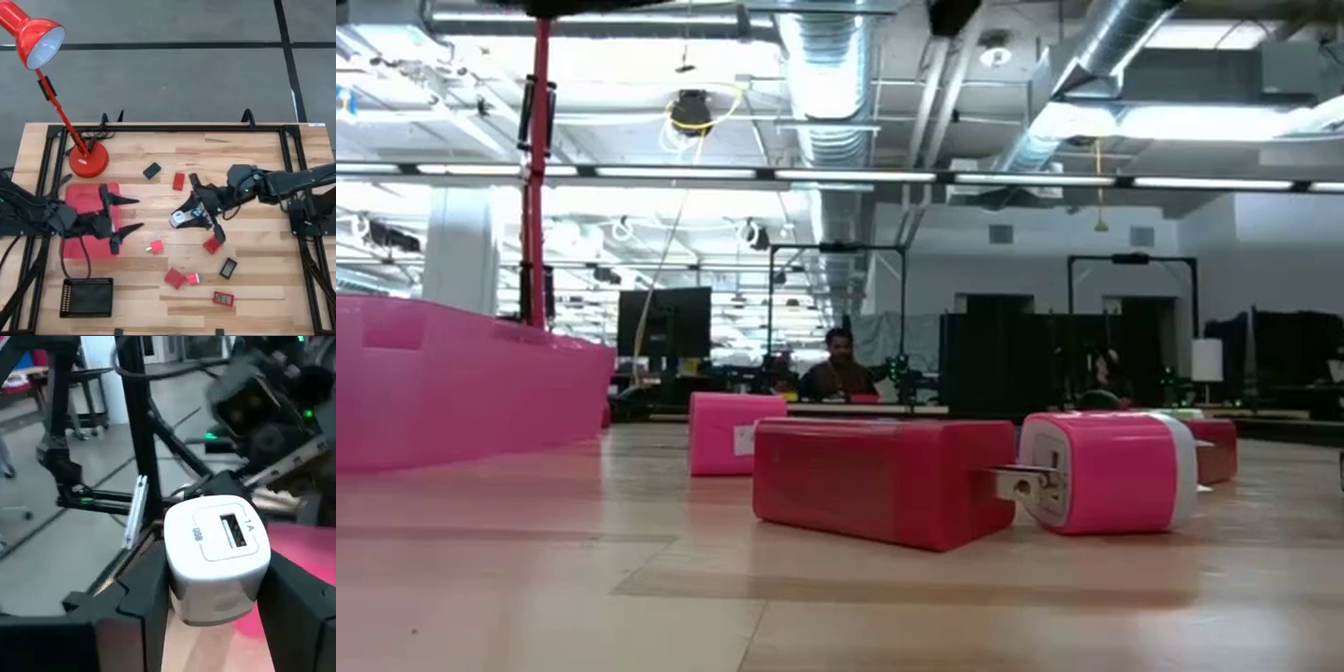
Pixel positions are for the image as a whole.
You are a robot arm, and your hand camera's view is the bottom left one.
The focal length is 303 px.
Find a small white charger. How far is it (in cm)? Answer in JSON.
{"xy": [217, 555], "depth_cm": 8.5}
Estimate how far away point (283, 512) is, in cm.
62.5
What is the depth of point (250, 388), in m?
0.23
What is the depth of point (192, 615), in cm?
9.4
